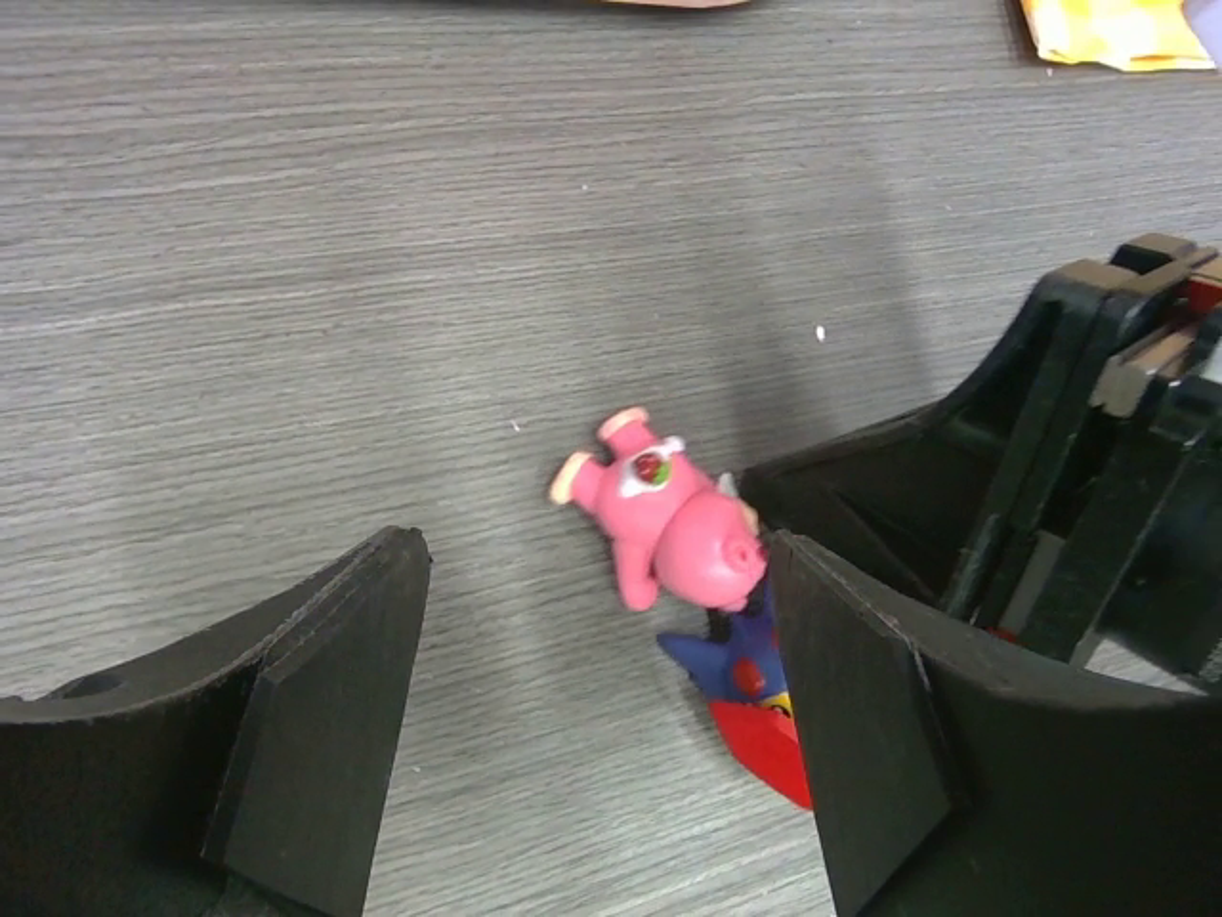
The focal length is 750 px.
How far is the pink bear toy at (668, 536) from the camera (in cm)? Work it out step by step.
Real size ≈ 6.6 cm
Edge pixels: (581, 451), (742, 608)
Apparent size = √((742 - 581)² + (608 - 451)²) = 225 px
Depth = focal length · real size / apparent size = 750 · 6.6 / 225 = 22.0 cm
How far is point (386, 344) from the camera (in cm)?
22.4
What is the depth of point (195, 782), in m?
0.07
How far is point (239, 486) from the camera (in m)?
0.21
